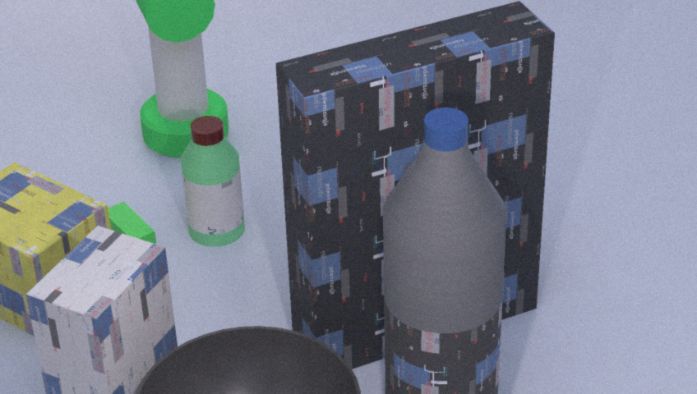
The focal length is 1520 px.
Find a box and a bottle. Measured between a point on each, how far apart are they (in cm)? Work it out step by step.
Box: pixel (377, 136), depth: about 115.8 cm
Bottle: pixel (443, 268), depth: about 105.7 cm
Gap in the image plane: about 10.6 cm
Depth gap = 115.8 - 105.7 = 10.1 cm
Distance = sqrt(gap in the image plane^2 + depth gap^2) = sqrt(10.6^2 + 10.1^2) = 14.6 cm
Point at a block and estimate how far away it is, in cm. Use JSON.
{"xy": [130, 223], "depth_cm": 143.6}
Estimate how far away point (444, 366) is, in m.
1.113
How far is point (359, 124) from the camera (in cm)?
114.4
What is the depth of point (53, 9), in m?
1.795
